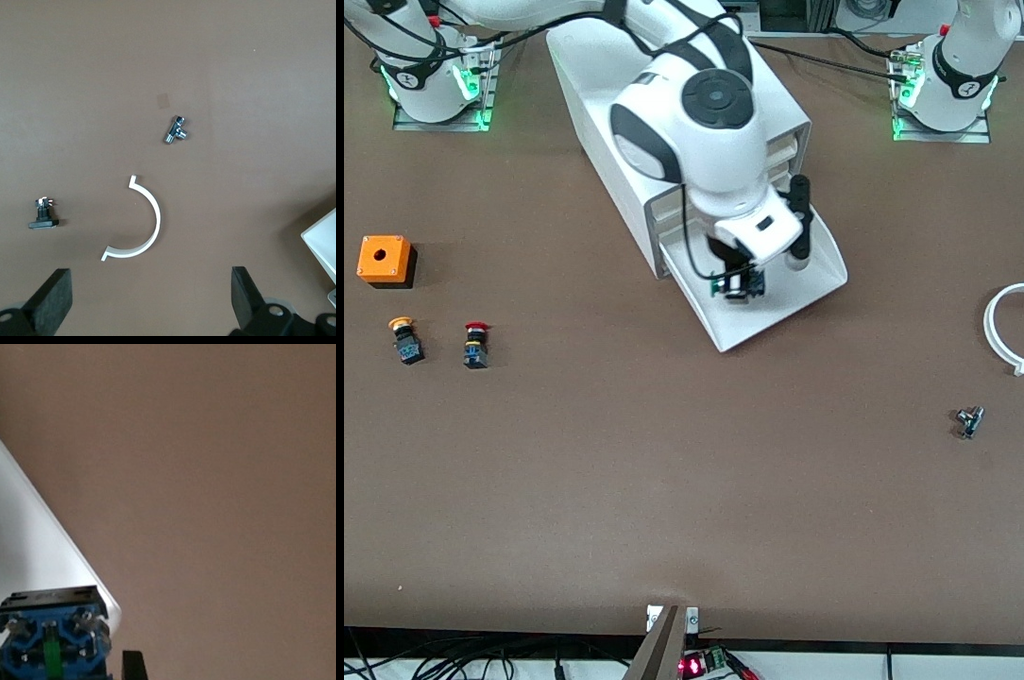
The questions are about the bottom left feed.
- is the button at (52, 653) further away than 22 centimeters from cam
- nope
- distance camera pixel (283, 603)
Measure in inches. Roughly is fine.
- 17 inches
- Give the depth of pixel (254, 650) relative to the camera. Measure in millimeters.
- 413 millimeters
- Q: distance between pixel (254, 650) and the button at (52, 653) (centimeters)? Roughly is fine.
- 31 centimeters
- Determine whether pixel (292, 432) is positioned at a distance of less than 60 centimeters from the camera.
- yep
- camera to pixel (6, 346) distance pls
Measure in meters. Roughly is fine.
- 0.36 meters
